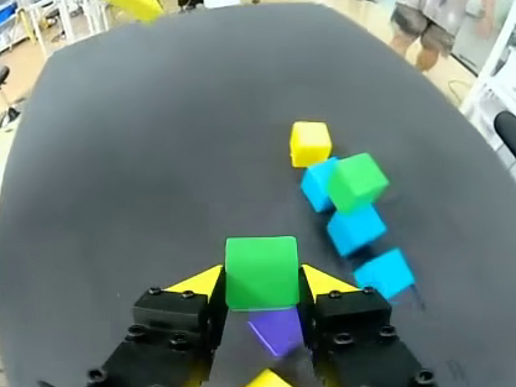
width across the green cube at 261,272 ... 2.8 cm
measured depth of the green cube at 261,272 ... 9.8 cm
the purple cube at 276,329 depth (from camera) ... 13.4 cm
